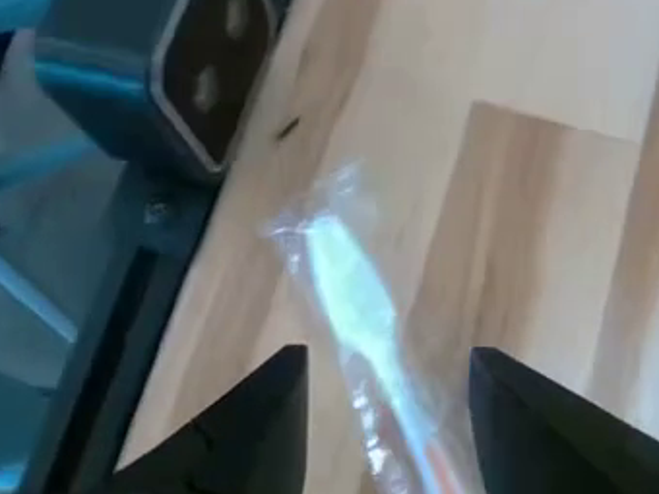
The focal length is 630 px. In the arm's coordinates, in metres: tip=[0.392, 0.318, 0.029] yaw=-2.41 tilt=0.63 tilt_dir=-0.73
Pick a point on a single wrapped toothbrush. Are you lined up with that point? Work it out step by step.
Single wrapped toothbrush: pixel (376, 396)
Where the gripper would land if lowered vertically: (387, 385)
Gap right in the image: about -0.003 m
Gap up in the image: about -0.002 m
Image right, in the arm's axes = (cos(yaw), sin(yaw)) = (cos(-2.41), sin(-2.41)) = (-0.744, -0.668)
Image up, in the arm's axes = (-sin(yaw), cos(yaw)) = (0.668, -0.744)
Move = gap right * image right + gap up * image up = -0.003 * (-0.744, -0.668) + (-0.002) * (0.668, -0.744) = (0.001, 0.003) m
New position = tip + move = (0.392, 0.318) + (0.001, 0.003) = (0.393, 0.321) m
Length of the move = sqrt(0.001^2 + 0.003^2) = 0.003 m
Lined up (within 0.02 m)? 0.003 < 0.02, so yes
